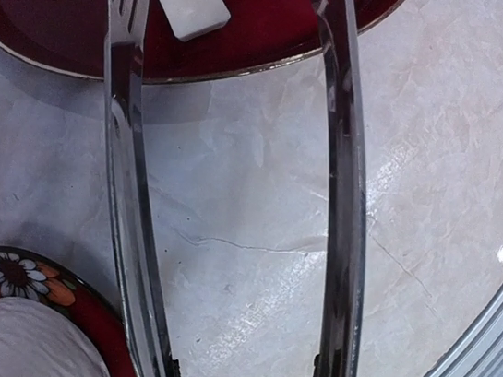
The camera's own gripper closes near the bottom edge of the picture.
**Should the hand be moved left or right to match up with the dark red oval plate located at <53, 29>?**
left

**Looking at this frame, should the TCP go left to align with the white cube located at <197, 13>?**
Yes

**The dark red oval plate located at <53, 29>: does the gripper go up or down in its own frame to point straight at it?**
up

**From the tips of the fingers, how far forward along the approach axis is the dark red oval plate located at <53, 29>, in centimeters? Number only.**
10.7

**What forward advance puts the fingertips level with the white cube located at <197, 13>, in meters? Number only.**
0.093

